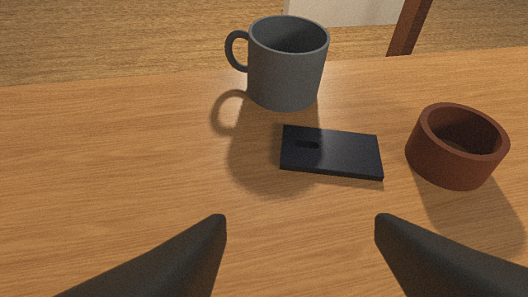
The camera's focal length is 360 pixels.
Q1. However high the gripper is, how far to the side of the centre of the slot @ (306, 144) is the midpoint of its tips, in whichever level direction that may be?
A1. 0.207 m

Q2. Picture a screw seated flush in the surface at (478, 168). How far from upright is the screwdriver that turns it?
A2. 90°

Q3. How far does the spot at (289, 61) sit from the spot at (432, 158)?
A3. 0.183 m

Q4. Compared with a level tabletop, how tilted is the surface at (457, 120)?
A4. 90°

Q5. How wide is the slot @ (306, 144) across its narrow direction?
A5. 0.011 m

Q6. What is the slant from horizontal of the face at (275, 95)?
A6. 89°

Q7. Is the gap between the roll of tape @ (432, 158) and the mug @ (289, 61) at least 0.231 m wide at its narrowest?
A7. no

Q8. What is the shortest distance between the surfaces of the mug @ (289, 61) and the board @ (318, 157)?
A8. 0.031 m

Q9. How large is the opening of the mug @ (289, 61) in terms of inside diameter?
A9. 0.090 m

